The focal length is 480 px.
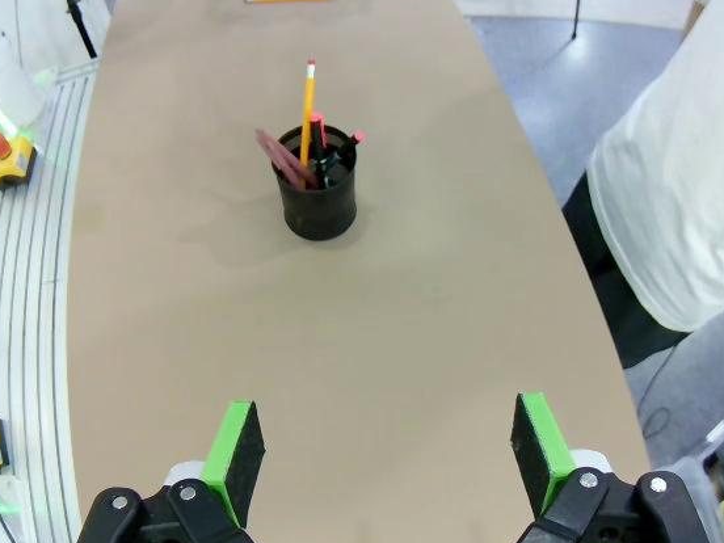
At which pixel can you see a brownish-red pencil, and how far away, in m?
[277, 156], 0.442 m

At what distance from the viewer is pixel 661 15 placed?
228.3 centimetres

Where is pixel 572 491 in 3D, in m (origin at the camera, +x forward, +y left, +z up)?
(0.085, -0.044, -0.046)

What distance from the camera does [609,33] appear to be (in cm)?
213.7

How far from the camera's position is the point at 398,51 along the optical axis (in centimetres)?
65.1

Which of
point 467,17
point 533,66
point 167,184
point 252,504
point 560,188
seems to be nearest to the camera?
point 252,504

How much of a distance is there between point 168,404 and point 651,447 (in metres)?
1.489

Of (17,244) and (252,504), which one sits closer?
(252,504)

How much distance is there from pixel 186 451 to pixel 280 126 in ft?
1.323

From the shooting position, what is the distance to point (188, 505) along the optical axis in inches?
3.46

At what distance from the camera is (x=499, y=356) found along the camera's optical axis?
1.544 feet

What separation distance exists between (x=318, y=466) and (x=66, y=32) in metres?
2.056

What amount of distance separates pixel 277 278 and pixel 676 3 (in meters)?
3.459

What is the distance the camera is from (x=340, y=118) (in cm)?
59.4

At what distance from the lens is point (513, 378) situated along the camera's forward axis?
461 millimetres

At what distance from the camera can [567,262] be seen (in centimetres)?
51.5

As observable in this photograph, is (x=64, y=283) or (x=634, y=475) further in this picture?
(x=64, y=283)

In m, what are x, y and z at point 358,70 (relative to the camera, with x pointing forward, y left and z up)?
(0.633, 0.006, 0.285)
